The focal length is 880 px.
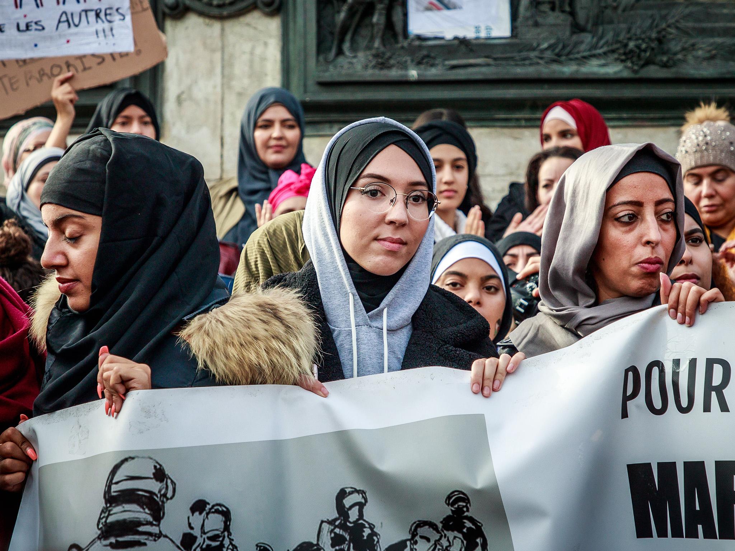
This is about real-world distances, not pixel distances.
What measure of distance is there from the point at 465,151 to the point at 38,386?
320cm

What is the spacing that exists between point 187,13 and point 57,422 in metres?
5.14

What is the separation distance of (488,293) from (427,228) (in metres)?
1.05

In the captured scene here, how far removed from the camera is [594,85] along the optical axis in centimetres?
678

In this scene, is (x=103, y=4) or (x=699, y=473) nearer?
(x=699, y=473)

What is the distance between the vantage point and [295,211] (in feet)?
12.5

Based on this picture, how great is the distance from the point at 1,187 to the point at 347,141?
483 cm

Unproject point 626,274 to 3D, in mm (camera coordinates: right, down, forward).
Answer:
(859, -3, 2934)

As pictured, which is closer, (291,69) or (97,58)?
(97,58)

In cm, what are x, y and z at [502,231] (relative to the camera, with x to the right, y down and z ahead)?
(84, -28, 549)

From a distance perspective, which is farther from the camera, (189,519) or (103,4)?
(103,4)

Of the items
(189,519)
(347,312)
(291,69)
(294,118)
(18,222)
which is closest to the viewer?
(189,519)

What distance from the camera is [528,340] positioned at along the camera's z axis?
3.16 metres

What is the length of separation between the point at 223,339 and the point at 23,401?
709mm

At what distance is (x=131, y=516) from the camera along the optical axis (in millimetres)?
2271

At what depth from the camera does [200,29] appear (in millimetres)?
6902

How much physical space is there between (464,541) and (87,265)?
130 centimetres

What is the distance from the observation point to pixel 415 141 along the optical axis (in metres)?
2.92

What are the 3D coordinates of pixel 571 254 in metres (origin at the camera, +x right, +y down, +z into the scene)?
(0.70, -0.07, 3.04)

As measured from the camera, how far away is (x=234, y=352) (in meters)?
2.43

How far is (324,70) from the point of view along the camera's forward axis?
6848 millimetres

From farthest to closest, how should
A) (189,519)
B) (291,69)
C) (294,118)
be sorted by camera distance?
(291,69), (294,118), (189,519)

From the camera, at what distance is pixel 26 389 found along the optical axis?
8.82 ft
